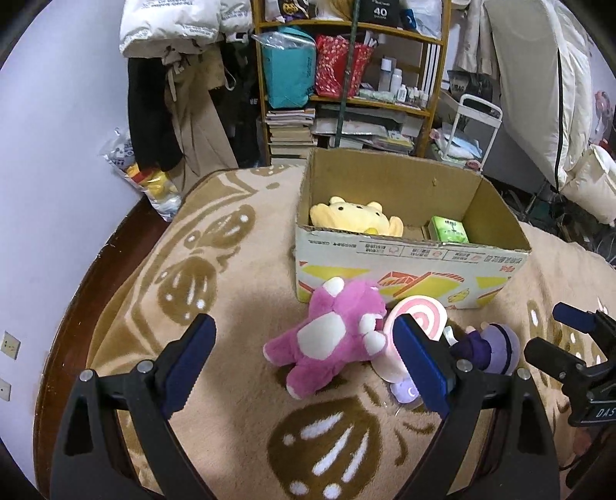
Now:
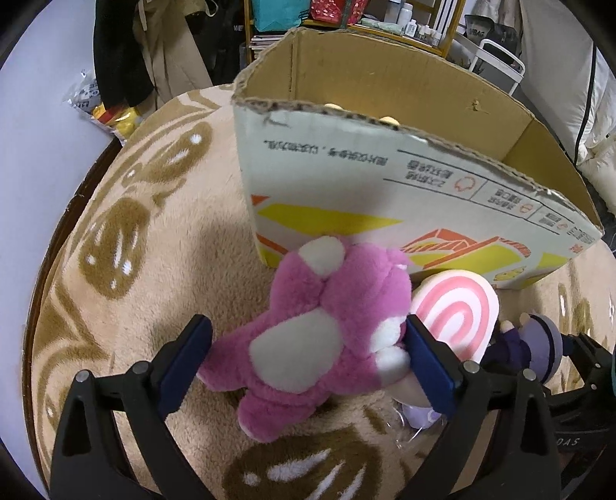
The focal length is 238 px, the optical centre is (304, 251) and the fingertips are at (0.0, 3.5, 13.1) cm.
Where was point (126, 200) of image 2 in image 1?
[196, 258]
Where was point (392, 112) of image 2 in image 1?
[376, 196]
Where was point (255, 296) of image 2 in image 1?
[295, 318]
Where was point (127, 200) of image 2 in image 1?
[197, 259]
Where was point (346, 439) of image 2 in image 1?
[353, 406]
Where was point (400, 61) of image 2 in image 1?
[380, 163]
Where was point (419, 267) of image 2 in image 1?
[390, 297]
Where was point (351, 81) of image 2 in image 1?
[349, 180]
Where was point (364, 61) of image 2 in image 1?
[356, 166]
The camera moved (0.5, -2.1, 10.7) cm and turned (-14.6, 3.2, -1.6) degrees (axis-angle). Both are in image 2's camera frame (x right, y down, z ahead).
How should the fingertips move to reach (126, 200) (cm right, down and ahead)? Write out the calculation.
In image 1: (196, 258)
Lens distortion: too large to triangulate
Depth by eye ≈ 17.2 cm
Right of the camera ≈ -16.6 cm
Down from the camera ≈ -4.7 cm
From the fingertips = (right, down, depth) - fingertips = (-16.6, -4.7, 17.2) - (0.0, 3.5, 13.1) = (-16.6, -8.2, 4.1) cm
Between the fingers? no
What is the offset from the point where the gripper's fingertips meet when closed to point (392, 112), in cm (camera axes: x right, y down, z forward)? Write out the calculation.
In image 1: (376, 196)
Lens distortion: too large to triangulate
Depth by eye ≈ 17.3 cm
Right of the camera ≈ 7.7 cm
Down from the camera ≈ -12.2 cm
From the fingertips = (right, down, depth) - fingertips = (7.7, -12.2, 17.3) - (0.0, 3.5, 13.1) = (7.7, -15.7, 4.2) cm
Between the fingers? no
